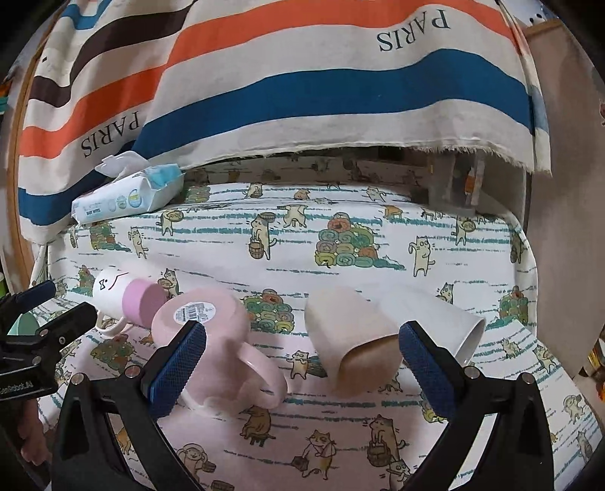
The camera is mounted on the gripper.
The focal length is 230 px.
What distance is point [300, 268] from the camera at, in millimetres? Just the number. 279
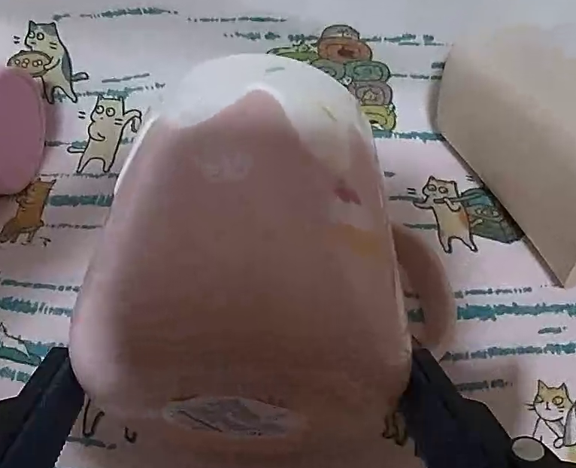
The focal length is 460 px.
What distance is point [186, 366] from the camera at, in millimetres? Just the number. 92
